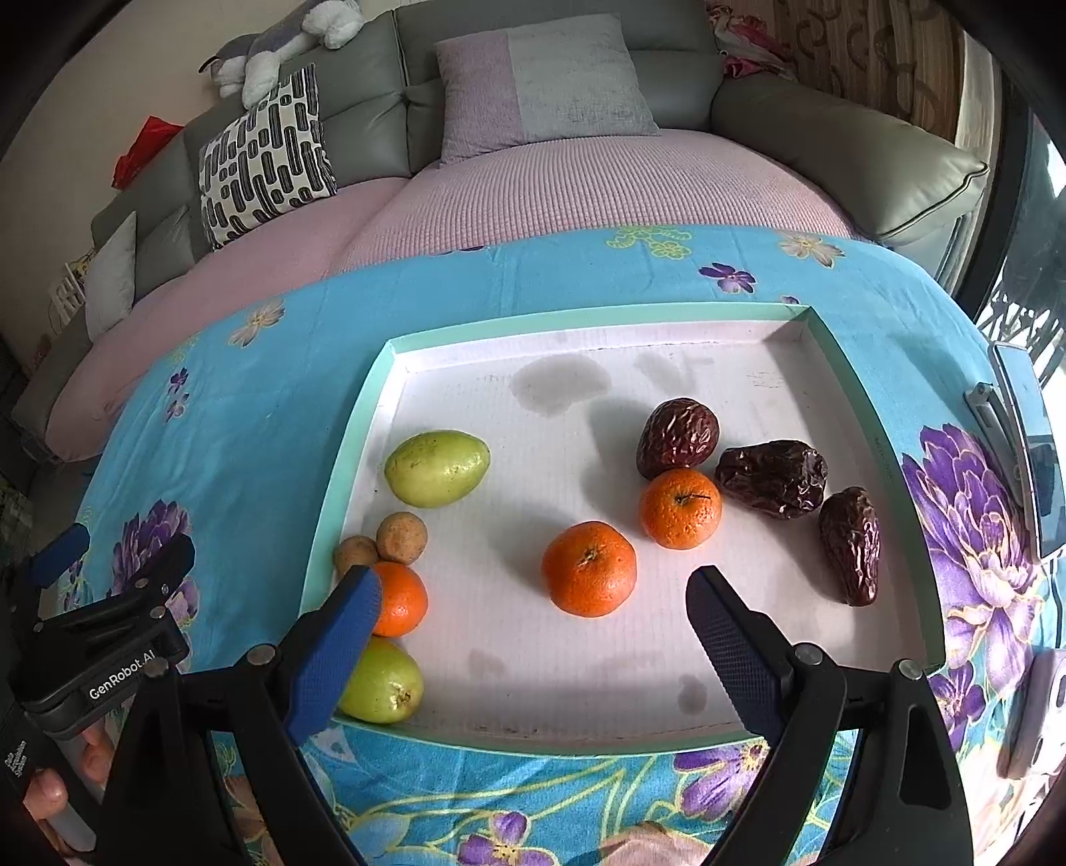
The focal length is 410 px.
If the gripper picked up the green fruit seen at x=434, y=467, would it bring it closer to the camera or farther from the camera to place it at the black-and-white cushion seen at x=264, y=166? Answer: farther
If the black-and-white cushion seen at x=264, y=166 stays put, which way does the tray seen at x=560, y=392 go to reach it, right or left? Answer: left
Does sliding the orange seen at x=590, y=566 across to the black-and-white cushion seen at x=264, y=166 bring it closer to the camera or take it farther from the camera? Answer: farther
is a 0.8 inches opening between the fingers wide enough for the green fruit seen at x=434, y=467? Reply YES or NO. Answer: NO
On screen, must the tray seen at x=560, y=392 move down or up to reach the orange seen at x=590, y=566? Answer: down
In this wrist-camera image, is the tray seen at x=560, y=392 farther from the camera than the black-and-white cushion seen at x=264, y=166 or closer to it? Answer: closer
With the black-and-white cushion seen at x=264, y=166 as reference, answer right or left: where is the green fruit seen at x=434, y=467 in the image? Answer: right
Is the orange seen at x=590, y=566 too wide for the jaws at an opening of 0.7 inches? Reply YES or NO. Answer: YES
